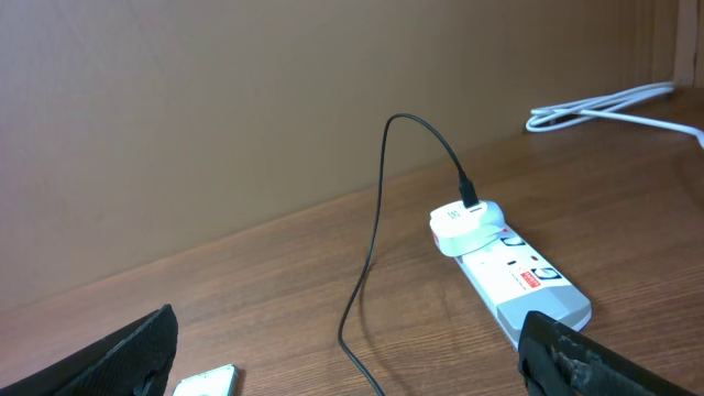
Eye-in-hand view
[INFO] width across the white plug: 6.8 cm
